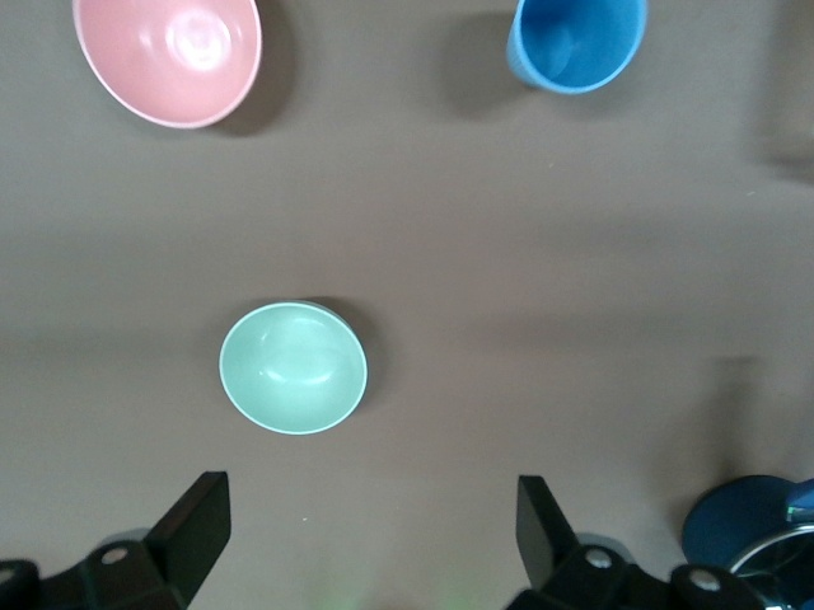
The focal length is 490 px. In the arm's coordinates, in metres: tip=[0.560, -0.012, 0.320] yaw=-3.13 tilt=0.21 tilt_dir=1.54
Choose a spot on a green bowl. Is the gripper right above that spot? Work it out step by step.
Green bowl: pixel (293, 359)
Where the gripper would land: (398, 261)
Error right in the image ~ -0.108 m
Error up in the image ~ -0.099 m
Image right, in the arm's axes = (cos(yaw), sin(yaw)) = (cos(-3.13), sin(-3.13)) = (-1.000, -0.012)
Image up, in the arm's axes = (-sin(yaw), cos(yaw)) = (0.012, -1.000)
Move = error right * image right + error up * image up = -0.108 * (-1.000, -0.012) + (-0.099) * (0.012, -1.000) = (0.107, 0.100) m
Target = tip + move = (0.560, -0.012) + (0.107, 0.100) = (0.667, 0.088) m
Length of the move = sqrt(0.107**2 + 0.100**2) = 0.146 m
Lined up (within 0.02 m)? 0.146 >= 0.02, so no
